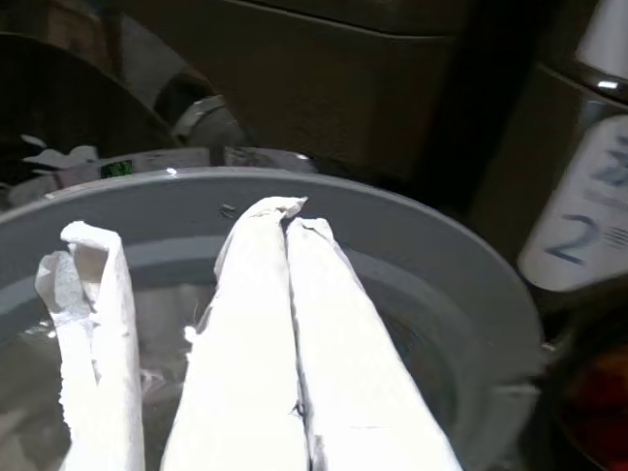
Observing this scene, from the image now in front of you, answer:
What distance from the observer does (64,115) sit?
58.0 centimetres

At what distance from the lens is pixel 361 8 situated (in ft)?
1.429

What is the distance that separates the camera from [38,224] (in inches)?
12.66

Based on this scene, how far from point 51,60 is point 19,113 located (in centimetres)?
9.0

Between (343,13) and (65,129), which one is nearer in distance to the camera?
(343,13)

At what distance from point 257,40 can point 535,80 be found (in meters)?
0.191

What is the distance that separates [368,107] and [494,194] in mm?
114

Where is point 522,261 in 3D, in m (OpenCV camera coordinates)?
(0.154, 0.020, 0.512)

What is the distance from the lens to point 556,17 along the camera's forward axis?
41.5cm

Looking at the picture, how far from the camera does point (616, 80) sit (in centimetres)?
41.0

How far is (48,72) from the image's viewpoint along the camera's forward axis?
0.549 metres

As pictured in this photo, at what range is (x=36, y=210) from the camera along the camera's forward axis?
12.50 inches

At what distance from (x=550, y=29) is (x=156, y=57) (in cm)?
28.2

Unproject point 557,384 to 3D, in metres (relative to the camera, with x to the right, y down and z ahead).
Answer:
(0.203, 0.127, 0.571)

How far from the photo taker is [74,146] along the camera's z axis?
0.598 m

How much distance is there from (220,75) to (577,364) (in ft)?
1.223

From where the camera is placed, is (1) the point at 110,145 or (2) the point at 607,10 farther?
(1) the point at 110,145

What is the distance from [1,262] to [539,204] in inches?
14.33

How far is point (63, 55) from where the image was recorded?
20.92 inches

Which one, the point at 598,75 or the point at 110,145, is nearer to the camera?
the point at 598,75

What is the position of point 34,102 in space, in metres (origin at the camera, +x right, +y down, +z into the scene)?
(-0.270, -0.129, 0.582)
